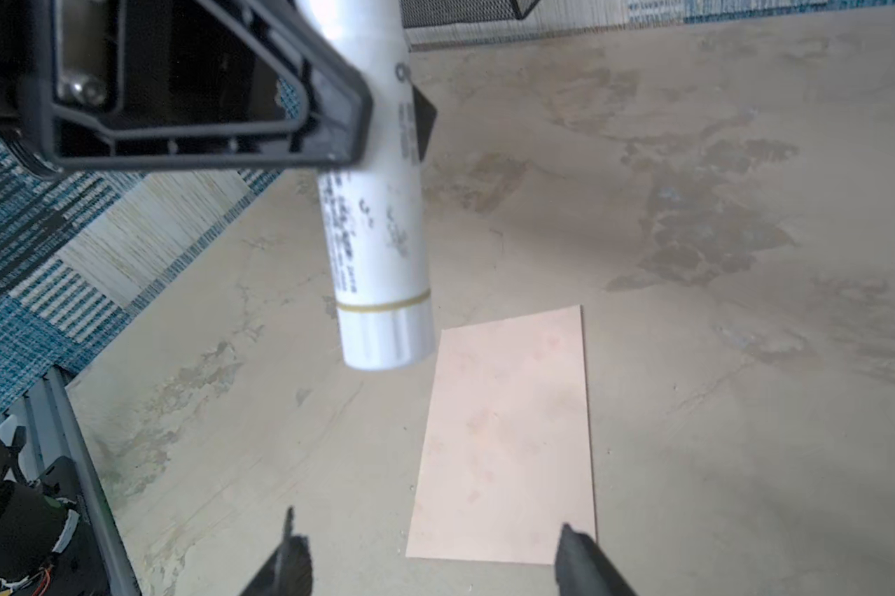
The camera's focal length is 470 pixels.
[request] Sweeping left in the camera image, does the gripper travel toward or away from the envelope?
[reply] Away from.
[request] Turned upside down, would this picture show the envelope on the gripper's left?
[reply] Yes.
